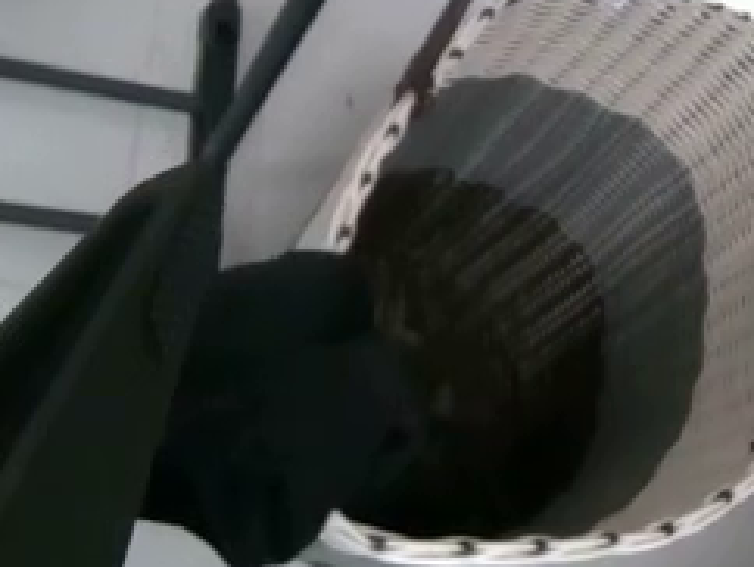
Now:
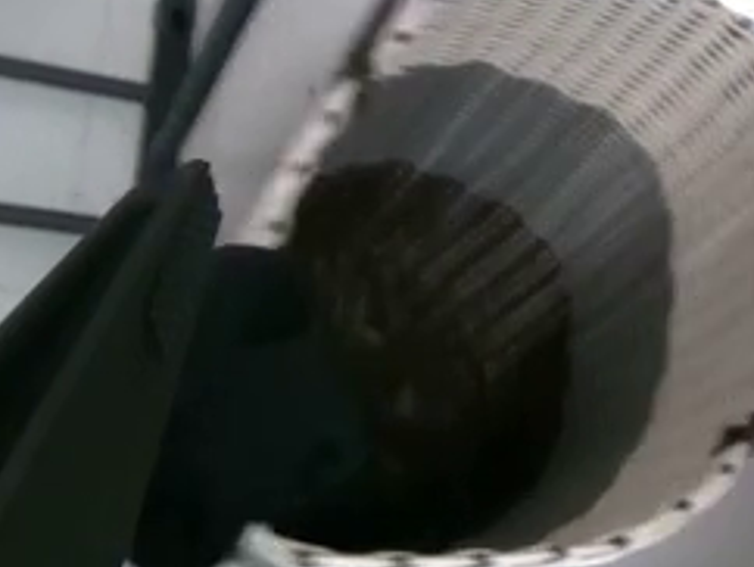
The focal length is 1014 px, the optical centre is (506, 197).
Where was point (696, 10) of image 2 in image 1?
[728, 24]
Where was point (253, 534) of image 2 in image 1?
[335, 519]
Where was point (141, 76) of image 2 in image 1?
[188, 86]
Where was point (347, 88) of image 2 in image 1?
[406, 102]
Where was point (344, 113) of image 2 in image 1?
[402, 125]
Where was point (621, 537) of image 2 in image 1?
[669, 524]
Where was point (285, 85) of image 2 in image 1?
[326, 95]
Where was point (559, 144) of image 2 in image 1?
[594, 153]
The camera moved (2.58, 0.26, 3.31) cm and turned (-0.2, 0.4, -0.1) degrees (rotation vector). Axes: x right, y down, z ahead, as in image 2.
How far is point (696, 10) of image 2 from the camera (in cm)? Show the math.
Same point in image 1: (728, 24)
Lens distortion: small
With the camera's turn undone = (728, 24) rotated by (0.2, -0.4, 0.1) degrees = (721, 21)
Shift in x = 721 - 696 = 25 px
Pixels from centre = 721 - 506 = 215 px
Depth = (focal length × move right - pixels from centre × move ahead) / shift = (1014 × 2.58 - 215 × 3.31) / 25 = (2616.12 - 711.65) / 25 = 1904.47 / 25 = 76.2 cm
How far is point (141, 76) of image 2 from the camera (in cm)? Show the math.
Same point in image 1: (188, 86)
Lens distortion: small
With the camera's turn undone = (188, 86) rotated by (0.2, -0.4, 0.1) degrees = (180, 82)
Shift in x = 180 - 141 = 39 px
Pixels from centre = 180 - 506 = -326 px
Depth = (focal length × move right - pixels from centre × move ahead) / shift = (1014 × 2.58 - (-326) × 3.31) / 39 = (2616.12 - (-1079.06)) / 39 = 3695.18 / 39 = 94.7 cm
